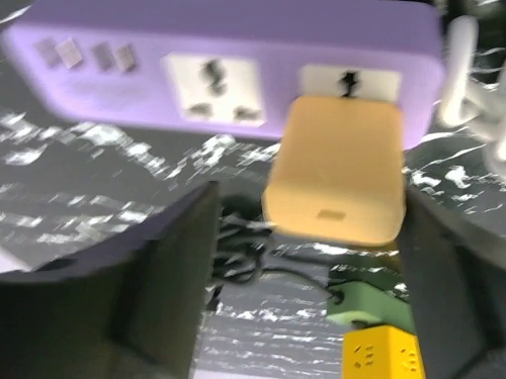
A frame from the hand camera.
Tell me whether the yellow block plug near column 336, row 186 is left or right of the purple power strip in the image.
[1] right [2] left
[1] right
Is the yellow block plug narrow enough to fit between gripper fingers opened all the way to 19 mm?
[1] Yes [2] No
[2] No
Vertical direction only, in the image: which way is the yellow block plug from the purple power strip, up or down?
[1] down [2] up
[1] down
